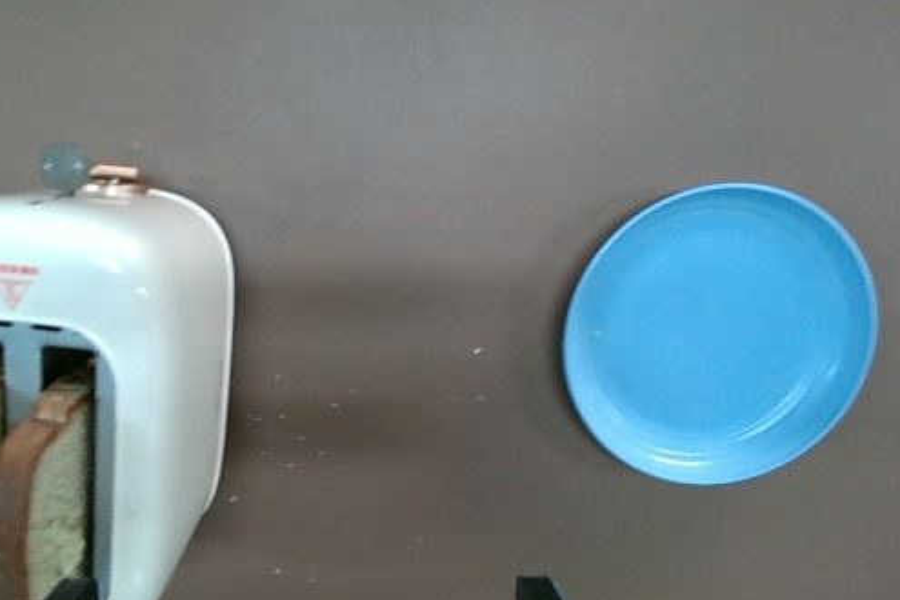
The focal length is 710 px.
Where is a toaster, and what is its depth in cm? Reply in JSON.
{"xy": [100, 270], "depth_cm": 29.8}
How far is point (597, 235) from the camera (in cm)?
45.8
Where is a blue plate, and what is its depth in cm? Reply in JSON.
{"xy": [722, 326], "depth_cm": 46.6}
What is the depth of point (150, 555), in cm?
33.2
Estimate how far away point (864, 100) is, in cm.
44.0
